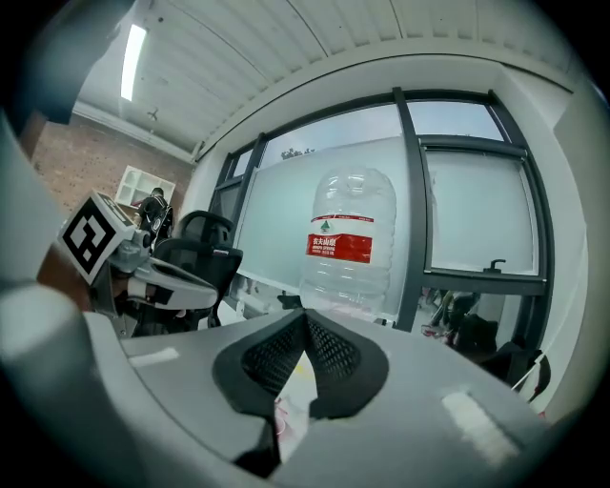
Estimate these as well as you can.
Along the camera's viewing axis, pixel (404,291) is 0.6 meters out.
Looking at pixel (252,217) and pixel (230,179), the one further back is pixel (230,179).
Between pixel (269,248) and pixel (230,179), the distance is 1.3 meters.
As the crow flies, pixel (379,188) to pixel (252,217) is 1.4 meters.
